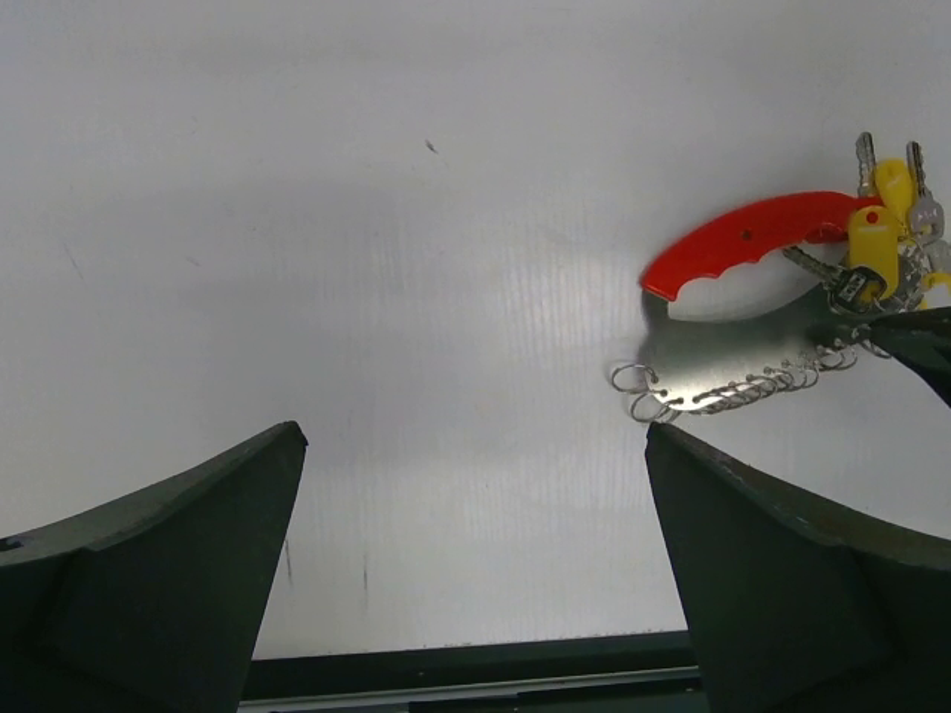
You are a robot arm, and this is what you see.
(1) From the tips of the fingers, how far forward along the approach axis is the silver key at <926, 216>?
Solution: 16.9 cm
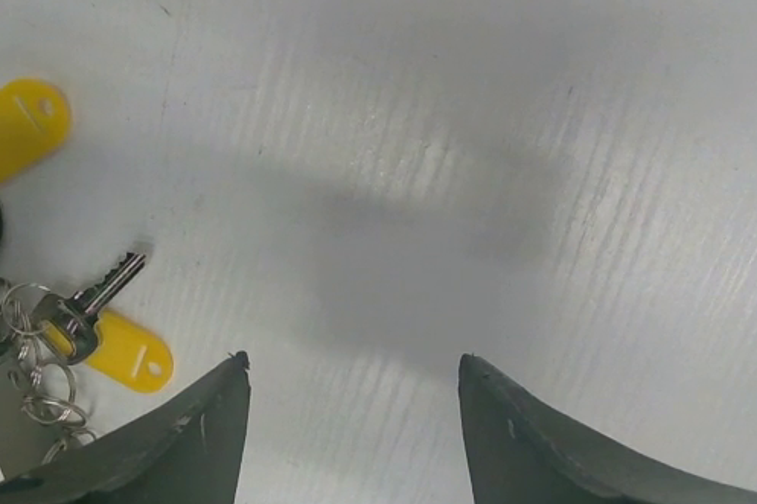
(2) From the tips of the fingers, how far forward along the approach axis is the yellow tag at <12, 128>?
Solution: 8.0 cm
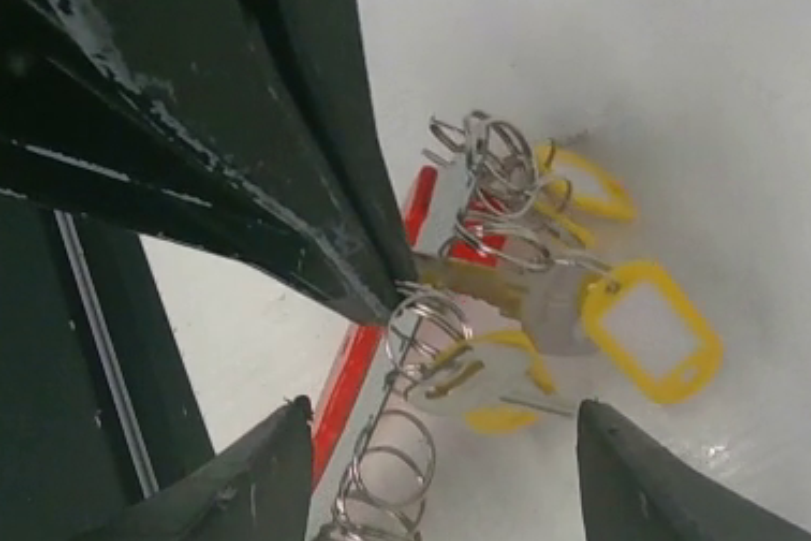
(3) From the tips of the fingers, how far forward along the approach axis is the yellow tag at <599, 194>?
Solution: 10.3 cm
